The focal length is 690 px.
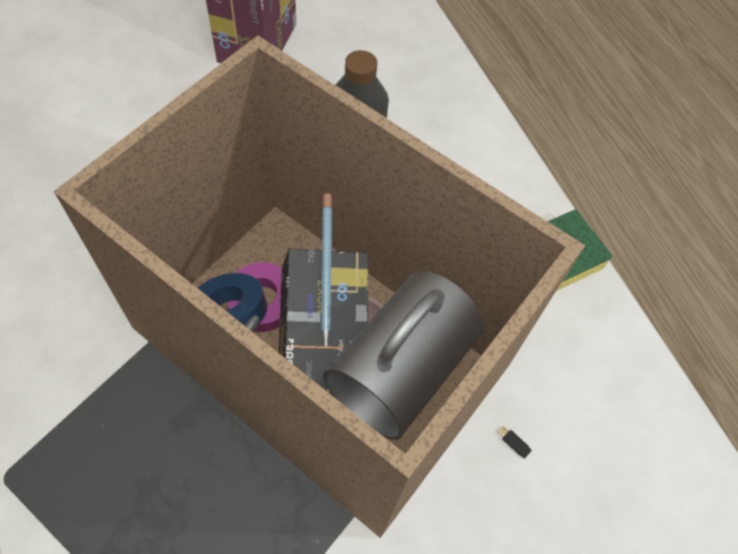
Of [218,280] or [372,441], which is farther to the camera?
[218,280]

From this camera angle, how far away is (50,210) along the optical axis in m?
0.714

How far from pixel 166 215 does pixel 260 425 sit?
191 millimetres

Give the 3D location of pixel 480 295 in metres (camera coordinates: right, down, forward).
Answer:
(0.094, 0.015, 0.582)

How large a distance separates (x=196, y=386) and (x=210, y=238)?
13.9 cm

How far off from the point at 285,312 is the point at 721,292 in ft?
3.950

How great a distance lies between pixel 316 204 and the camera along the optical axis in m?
0.662

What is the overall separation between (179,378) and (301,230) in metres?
0.194

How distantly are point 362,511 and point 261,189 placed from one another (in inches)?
12.59

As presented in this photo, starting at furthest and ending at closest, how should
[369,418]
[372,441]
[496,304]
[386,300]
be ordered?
[386,300] → [496,304] → [369,418] → [372,441]

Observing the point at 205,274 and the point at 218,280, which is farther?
the point at 205,274

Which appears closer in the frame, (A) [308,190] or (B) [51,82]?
(A) [308,190]

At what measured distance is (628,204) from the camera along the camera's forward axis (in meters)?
1.535

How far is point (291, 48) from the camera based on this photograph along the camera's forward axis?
0.847 metres

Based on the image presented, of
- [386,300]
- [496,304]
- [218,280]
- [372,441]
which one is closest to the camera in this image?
[372,441]

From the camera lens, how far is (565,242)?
467mm

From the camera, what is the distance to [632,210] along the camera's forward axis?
152.7 cm

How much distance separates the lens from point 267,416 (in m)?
0.525

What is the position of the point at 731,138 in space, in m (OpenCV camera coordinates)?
(0.866, -0.330, 1.647)

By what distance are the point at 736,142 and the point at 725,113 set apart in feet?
0.304

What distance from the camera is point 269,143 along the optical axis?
0.638 meters

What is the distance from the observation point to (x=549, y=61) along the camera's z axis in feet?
5.706

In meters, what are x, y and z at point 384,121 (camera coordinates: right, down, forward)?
(0.011, -0.115, 0.510)
